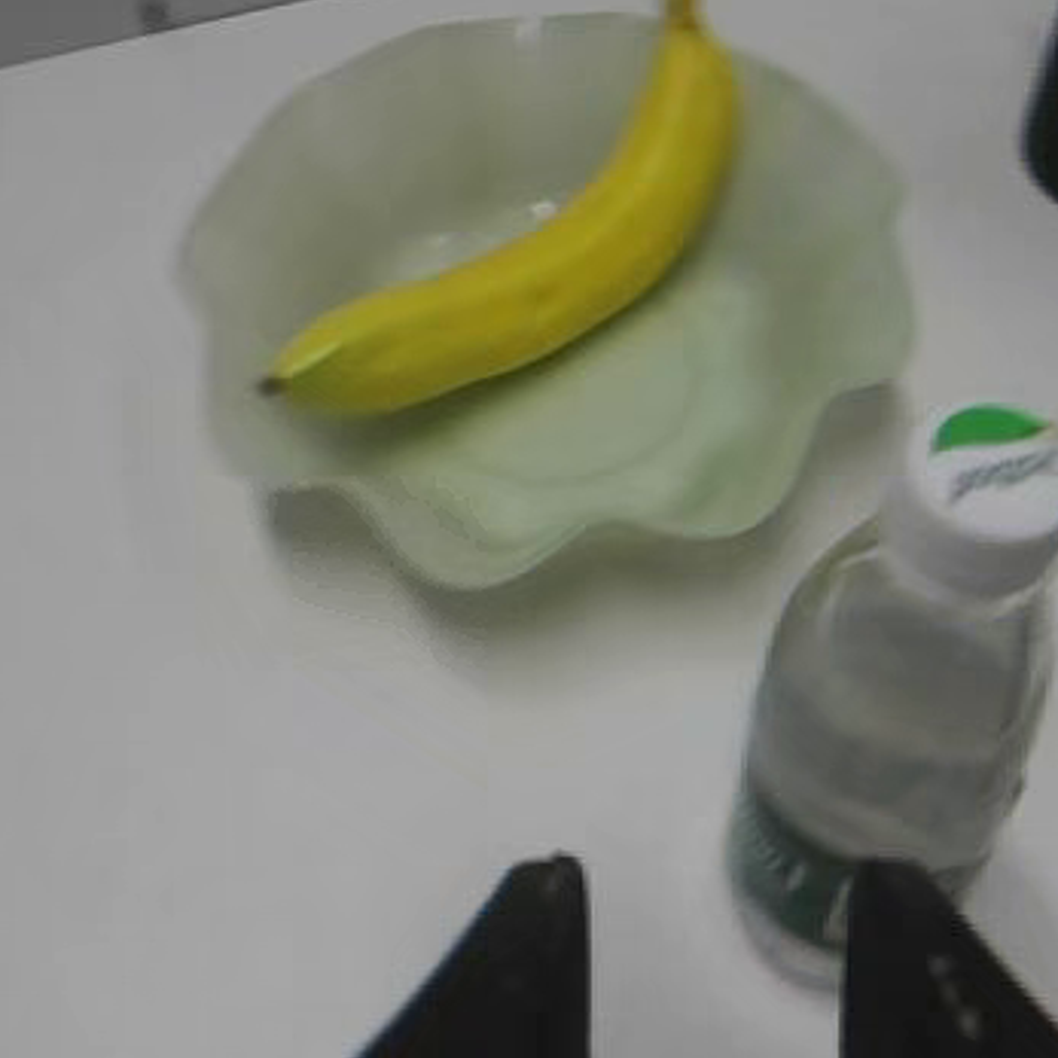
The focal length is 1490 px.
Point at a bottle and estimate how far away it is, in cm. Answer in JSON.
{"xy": [904, 684], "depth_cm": 27.4}
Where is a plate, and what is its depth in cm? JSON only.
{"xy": [416, 157], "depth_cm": 49.2}
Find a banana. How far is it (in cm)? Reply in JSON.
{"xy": [410, 346], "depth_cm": 42.9}
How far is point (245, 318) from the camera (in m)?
0.430
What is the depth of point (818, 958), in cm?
34.8
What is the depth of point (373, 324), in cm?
42.5
